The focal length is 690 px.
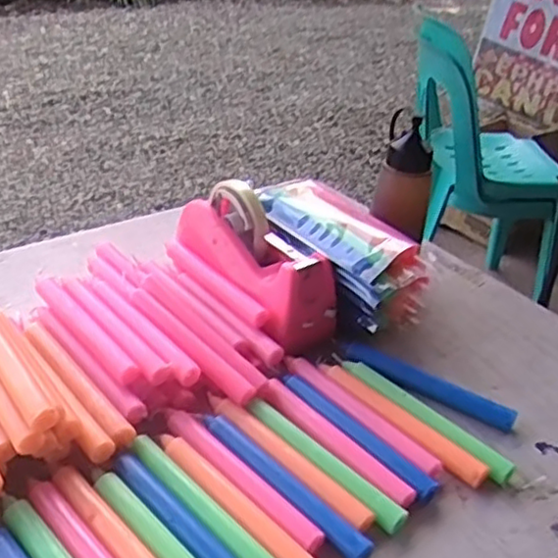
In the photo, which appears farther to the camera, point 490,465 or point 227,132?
point 227,132

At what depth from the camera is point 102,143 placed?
2.521 metres

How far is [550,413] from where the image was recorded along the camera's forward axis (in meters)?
0.622

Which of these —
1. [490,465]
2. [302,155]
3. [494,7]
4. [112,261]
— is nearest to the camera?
[490,465]

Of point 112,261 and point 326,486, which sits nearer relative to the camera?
point 326,486

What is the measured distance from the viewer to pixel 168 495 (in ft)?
1.582

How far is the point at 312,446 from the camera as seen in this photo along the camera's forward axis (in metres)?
0.537

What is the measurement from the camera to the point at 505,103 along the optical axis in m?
2.396

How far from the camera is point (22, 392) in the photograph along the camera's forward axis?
0.468 meters

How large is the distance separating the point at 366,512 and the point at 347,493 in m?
0.018

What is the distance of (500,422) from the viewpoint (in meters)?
0.595

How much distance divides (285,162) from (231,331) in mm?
1946

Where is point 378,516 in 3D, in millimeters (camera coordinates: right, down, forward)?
(70, 167, 493)

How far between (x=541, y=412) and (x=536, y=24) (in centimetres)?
181.7

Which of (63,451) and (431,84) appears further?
(431,84)

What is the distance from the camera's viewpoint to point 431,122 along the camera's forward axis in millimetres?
1683

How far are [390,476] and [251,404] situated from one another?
0.124 metres

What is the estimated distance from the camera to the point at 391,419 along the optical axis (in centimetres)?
57.1

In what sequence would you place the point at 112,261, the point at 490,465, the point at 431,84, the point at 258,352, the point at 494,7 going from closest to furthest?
the point at 490,465 → the point at 258,352 → the point at 112,261 → the point at 431,84 → the point at 494,7

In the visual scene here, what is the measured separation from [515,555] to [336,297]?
0.260m

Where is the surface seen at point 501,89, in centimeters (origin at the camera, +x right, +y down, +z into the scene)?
(76.5, -65.1, 238.9)

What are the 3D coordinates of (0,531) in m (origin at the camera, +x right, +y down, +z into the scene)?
(-0.180, 0.163, 0.447)

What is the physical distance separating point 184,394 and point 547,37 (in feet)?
6.351
